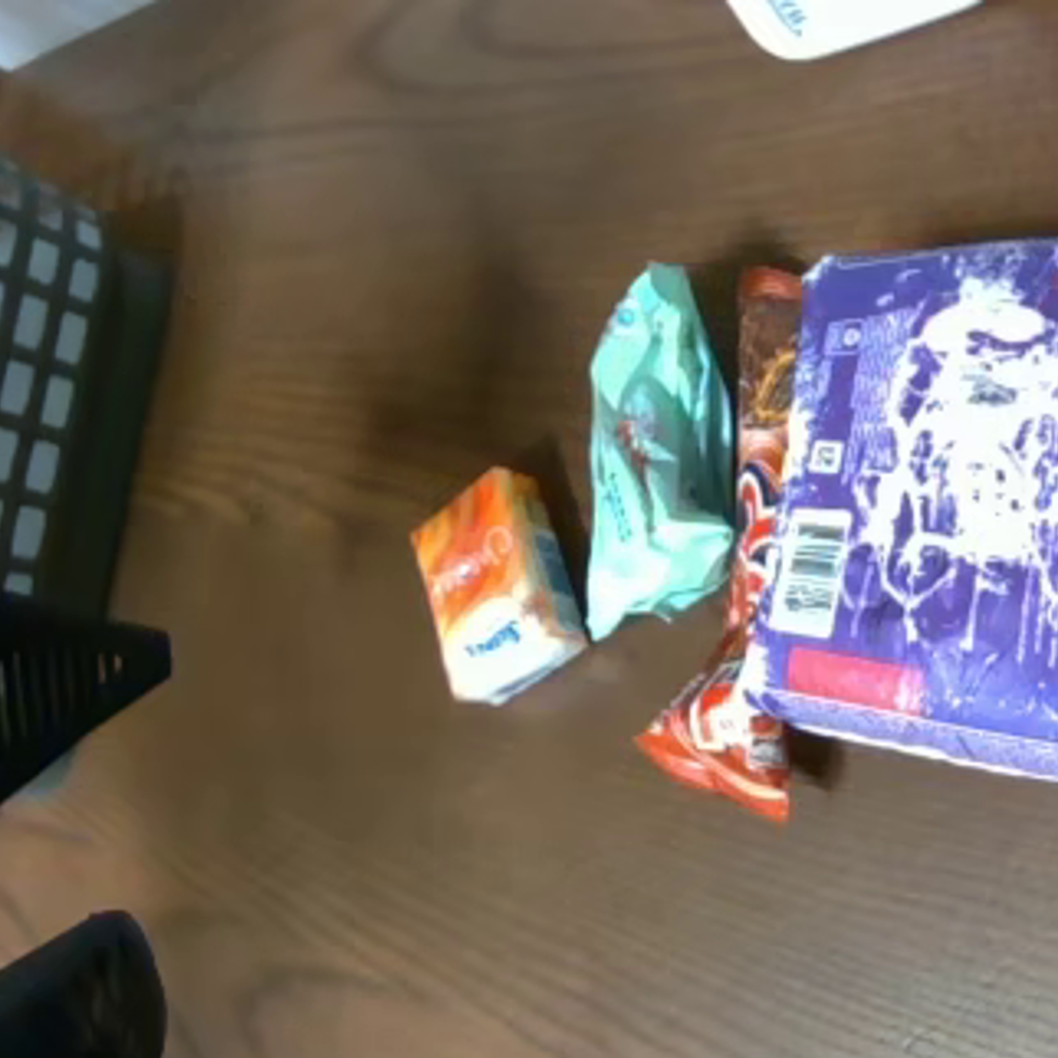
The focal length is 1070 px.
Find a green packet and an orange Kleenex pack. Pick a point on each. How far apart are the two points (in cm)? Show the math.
Green packet: pixel (658, 409), depth ≈ 34.6 cm
Orange Kleenex pack: pixel (514, 639), depth ≈ 37.1 cm
Offset in the image plane ≈ 9.1 cm
Depth offset = 37.1 − 34.6 = 2.5 cm
Straight-line distance = √(offset in the image plane² + depth offset²) = √(9.1² + 2.5²) = 9.4 cm
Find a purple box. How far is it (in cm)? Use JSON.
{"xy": [1046, 382], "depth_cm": 24.0}
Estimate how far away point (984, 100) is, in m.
0.334
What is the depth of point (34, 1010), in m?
0.076
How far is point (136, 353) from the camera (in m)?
0.601
